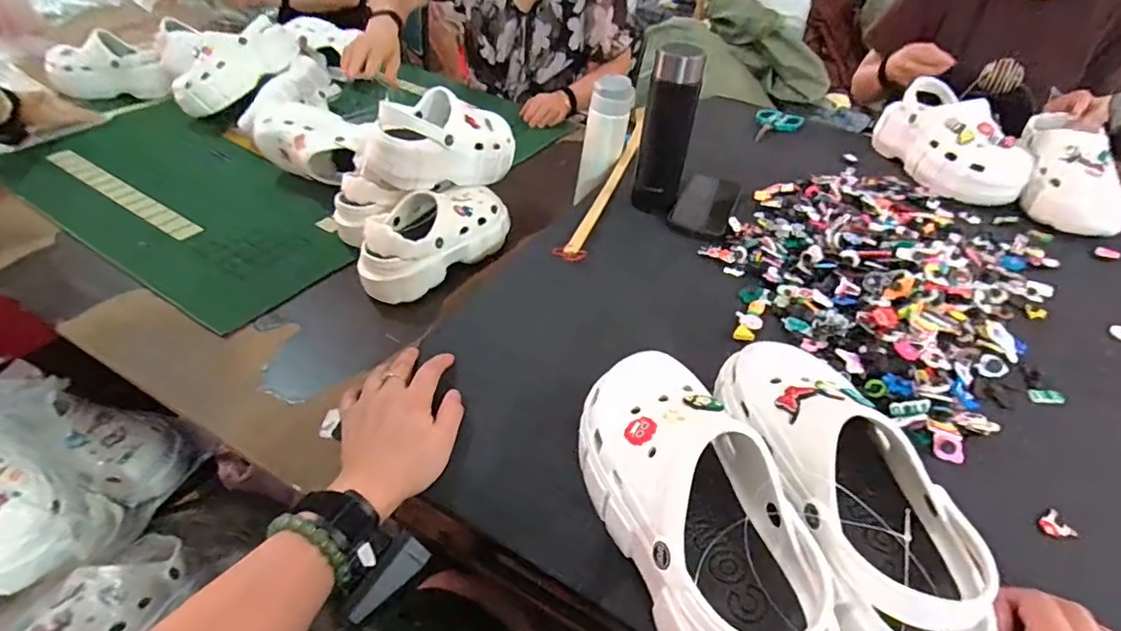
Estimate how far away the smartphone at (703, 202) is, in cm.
80.4
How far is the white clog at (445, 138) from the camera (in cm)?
84.0
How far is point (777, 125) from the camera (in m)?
1.008
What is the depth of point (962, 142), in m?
0.814
